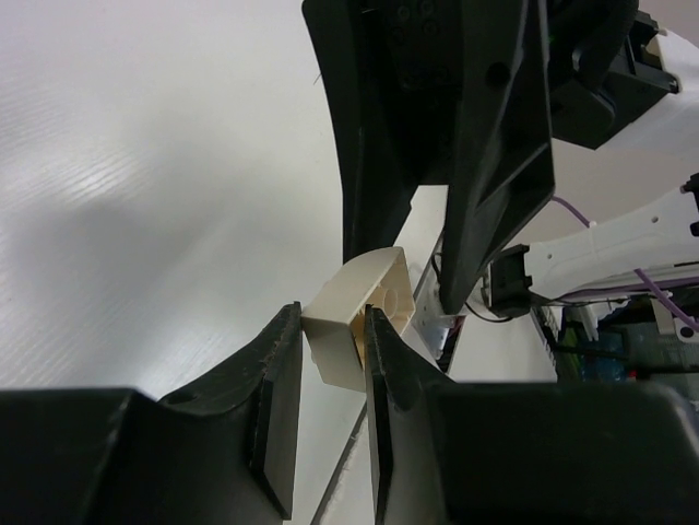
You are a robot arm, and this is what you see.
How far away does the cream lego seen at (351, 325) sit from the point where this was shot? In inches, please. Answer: about 5.3 inches
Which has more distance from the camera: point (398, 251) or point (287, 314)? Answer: point (398, 251)
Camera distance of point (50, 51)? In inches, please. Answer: about 11.5 inches
